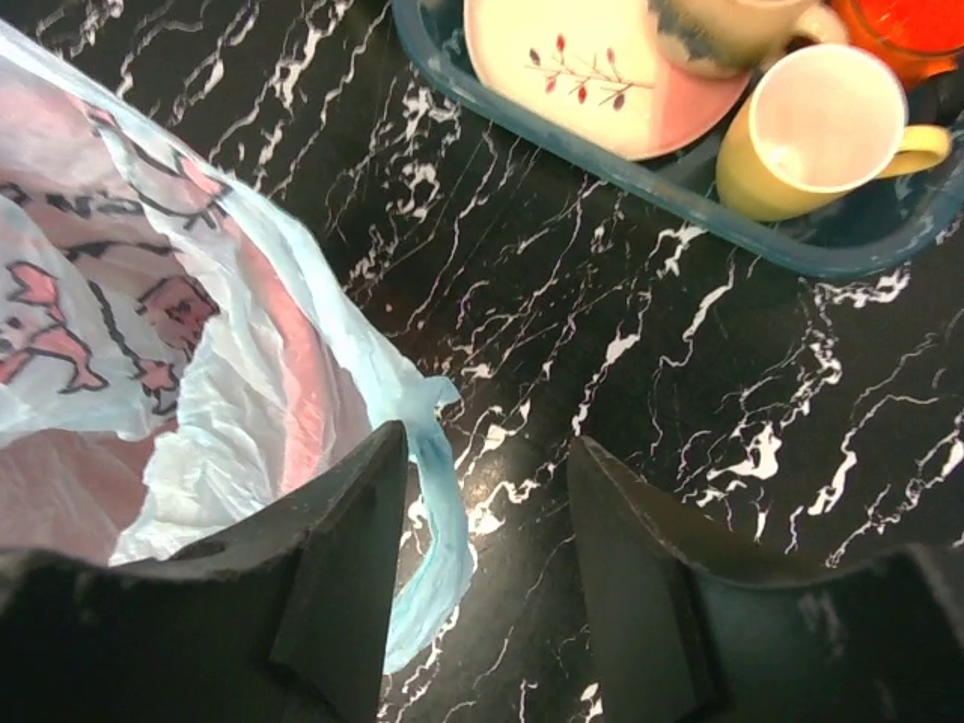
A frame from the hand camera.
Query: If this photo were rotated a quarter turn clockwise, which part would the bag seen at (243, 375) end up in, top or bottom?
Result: top
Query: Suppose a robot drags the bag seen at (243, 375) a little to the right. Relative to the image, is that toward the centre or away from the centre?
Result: toward the centre
